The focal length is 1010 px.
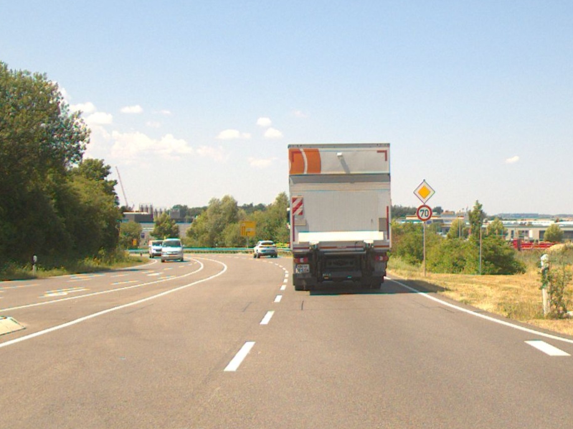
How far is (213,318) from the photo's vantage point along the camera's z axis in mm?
17567

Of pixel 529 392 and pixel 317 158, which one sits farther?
pixel 317 158

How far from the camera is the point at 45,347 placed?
13250 mm

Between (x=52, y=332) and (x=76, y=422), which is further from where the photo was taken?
(x=52, y=332)

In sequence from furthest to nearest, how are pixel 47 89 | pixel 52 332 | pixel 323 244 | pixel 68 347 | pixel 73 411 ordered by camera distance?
1. pixel 47 89
2. pixel 323 244
3. pixel 52 332
4. pixel 68 347
5. pixel 73 411

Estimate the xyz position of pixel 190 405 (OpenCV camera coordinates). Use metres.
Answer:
(-0.80, 1.54, 8.61)

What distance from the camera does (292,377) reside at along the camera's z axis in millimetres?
10096

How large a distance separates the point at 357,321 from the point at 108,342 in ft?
14.0

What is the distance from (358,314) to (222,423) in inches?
397

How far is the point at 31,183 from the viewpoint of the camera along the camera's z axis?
6311 centimetres

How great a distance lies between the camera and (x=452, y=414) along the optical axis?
7.95 m

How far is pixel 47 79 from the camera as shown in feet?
202

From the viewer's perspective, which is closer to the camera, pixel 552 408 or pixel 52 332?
pixel 552 408

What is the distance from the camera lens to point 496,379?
963cm

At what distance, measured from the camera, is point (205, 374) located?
10.3 metres

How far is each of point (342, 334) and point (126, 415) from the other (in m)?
6.20

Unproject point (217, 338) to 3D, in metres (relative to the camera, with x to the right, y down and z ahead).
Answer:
(-0.94, 1.63, 14.08)

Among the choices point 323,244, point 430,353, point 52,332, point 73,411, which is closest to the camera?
point 73,411

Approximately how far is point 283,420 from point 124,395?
188 centimetres

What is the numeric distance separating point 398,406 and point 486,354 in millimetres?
3541

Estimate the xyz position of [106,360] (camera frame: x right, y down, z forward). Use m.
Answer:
(-2.00, 1.57, 11.58)

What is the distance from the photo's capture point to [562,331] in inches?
550

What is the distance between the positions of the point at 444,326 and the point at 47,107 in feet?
158
